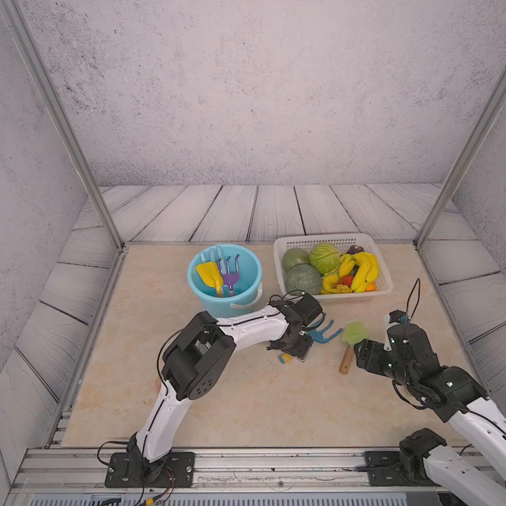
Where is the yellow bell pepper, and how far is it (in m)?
(330, 281), 1.047 m
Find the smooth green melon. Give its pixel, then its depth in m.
(294, 255), 1.092 m
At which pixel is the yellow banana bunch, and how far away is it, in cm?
(367, 271), 98.8 cm
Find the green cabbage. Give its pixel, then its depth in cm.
(325, 257), 100.7 cm
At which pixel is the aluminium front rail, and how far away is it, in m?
(33, 469), 0.769 m
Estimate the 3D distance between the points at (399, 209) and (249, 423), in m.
0.886
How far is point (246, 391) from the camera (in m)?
0.869
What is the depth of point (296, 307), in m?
0.778
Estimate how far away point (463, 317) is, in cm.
103.6
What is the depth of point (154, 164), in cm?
102.4
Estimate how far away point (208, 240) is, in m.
1.267
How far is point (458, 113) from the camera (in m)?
0.905
